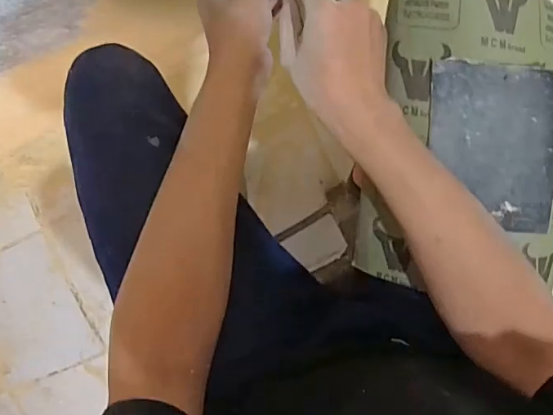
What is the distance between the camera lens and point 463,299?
369mm

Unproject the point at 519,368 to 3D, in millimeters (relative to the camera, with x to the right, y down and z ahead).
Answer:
(186, 129, 345)

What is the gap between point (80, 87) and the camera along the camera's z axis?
1.347ft

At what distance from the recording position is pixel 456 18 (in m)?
0.365

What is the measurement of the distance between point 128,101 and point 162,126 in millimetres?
37

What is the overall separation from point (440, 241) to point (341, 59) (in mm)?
159

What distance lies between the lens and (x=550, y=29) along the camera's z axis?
1.250 ft

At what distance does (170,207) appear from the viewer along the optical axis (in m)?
0.371

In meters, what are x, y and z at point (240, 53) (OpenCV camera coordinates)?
(-0.030, -0.124, 0.394)

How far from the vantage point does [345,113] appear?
374 millimetres

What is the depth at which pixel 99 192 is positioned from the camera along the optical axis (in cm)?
41.6

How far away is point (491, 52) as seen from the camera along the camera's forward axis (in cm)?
36.8

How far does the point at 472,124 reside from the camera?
0.386 m

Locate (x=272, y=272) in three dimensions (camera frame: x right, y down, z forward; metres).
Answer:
(-0.004, 0.064, 0.493)
